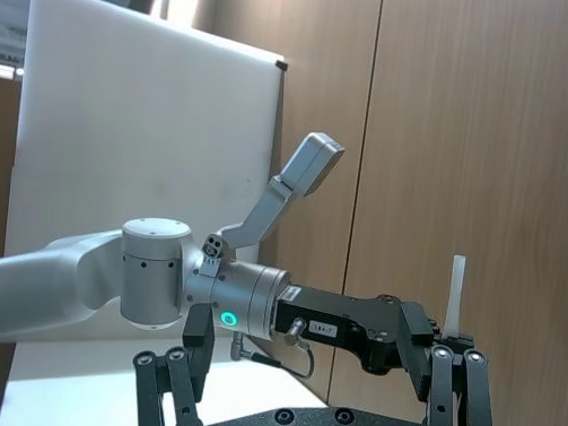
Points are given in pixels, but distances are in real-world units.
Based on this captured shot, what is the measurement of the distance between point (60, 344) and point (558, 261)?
0.822m

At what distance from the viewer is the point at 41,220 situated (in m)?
0.789

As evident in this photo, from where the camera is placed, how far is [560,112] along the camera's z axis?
44.0 centimetres

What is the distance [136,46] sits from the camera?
82.6 centimetres

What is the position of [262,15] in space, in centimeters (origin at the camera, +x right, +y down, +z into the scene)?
(-5.3, -48.0, 108.9)

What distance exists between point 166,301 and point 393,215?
36.5 cm

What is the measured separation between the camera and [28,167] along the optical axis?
77.1cm

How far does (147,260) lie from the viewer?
394 mm

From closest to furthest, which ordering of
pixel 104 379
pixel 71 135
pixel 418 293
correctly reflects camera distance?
1. pixel 418 293
2. pixel 104 379
3. pixel 71 135

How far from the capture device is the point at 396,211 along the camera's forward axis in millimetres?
641

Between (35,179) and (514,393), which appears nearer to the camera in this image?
(514,393)

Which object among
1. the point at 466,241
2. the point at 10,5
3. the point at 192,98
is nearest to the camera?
the point at 466,241

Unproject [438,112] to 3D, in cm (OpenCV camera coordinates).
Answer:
(19.9, -12.9, 57.9)

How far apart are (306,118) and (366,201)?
0.839 feet

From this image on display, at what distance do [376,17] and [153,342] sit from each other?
0.735 m

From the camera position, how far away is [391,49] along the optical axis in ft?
2.194

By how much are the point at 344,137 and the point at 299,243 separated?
0.231 metres

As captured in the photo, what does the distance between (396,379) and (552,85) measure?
1.412ft

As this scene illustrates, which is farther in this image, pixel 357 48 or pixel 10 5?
pixel 10 5

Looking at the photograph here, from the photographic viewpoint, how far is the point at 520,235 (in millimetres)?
473

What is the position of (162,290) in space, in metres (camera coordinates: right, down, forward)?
(-0.111, 0.071, 0.403)

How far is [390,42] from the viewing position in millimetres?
672
